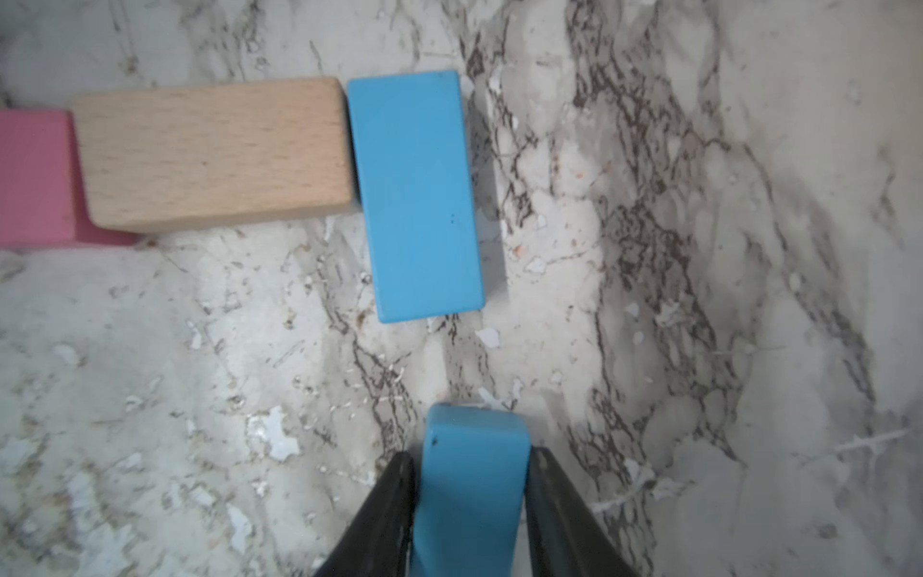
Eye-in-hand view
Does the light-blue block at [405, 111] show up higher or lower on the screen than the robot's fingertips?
higher

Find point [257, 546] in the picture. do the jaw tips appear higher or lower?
higher

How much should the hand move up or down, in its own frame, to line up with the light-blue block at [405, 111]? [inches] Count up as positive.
3.5

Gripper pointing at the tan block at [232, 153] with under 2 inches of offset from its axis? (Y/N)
N

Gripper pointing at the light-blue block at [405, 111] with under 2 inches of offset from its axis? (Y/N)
N

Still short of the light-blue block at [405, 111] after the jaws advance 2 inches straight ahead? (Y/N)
N

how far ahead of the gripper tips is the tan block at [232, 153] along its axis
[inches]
0.8

